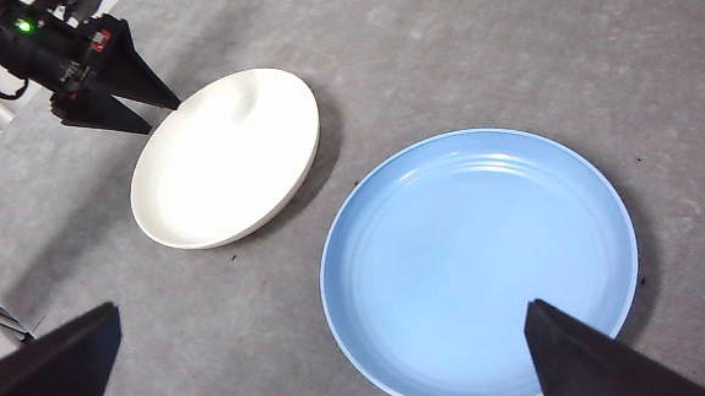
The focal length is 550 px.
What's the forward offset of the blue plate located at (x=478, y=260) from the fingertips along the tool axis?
22.3 centimetres.
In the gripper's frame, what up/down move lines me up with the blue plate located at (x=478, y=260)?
10.9 centimetres down.
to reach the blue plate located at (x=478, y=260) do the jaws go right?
Yes.
